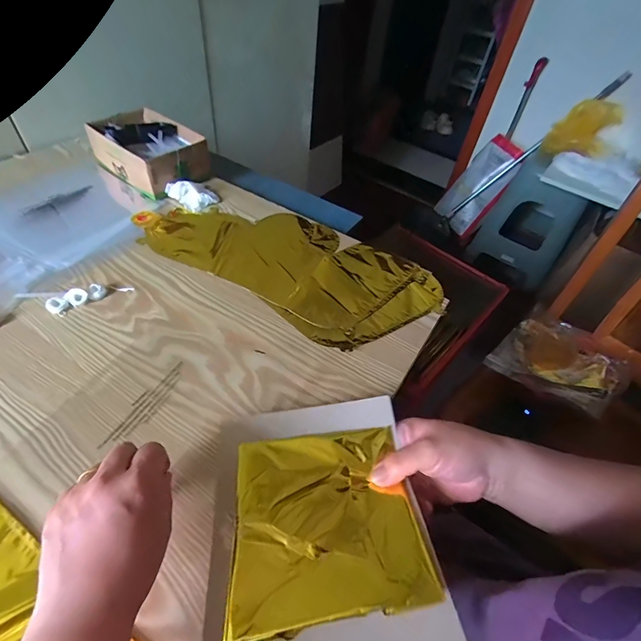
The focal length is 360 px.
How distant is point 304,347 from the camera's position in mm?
440

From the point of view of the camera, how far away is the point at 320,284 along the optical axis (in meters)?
0.510

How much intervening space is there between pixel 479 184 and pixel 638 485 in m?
1.893

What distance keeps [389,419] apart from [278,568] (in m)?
0.151

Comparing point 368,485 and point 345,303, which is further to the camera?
point 345,303

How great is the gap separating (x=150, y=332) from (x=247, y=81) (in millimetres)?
1018

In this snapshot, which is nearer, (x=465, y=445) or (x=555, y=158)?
(x=465, y=445)

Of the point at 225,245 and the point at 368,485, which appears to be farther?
the point at 225,245

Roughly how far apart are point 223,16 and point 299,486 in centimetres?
109.2

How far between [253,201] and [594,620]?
64.1 cm

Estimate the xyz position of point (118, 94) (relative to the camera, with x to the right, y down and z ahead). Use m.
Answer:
(-0.557, -0.623, 0.997)

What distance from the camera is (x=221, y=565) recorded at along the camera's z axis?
26.4cm

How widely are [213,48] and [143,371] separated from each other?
94.6 centimetres

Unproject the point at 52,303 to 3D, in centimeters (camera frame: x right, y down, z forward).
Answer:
(-32.9, -2.1, 44.3)

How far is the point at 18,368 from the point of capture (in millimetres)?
391

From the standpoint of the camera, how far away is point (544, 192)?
1.575 meters

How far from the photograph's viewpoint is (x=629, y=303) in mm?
857

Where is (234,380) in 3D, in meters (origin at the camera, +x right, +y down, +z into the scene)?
(-0.096, 0.067, 0.403)

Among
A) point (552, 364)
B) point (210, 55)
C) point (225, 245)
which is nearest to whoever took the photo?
point (225, 245)

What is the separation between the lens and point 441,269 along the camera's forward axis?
40.19 inches

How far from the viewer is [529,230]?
1812 mm

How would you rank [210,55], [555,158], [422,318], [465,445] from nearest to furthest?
[465,445] < [422,318] < [210,55] < [555,158]

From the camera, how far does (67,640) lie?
0.605ft
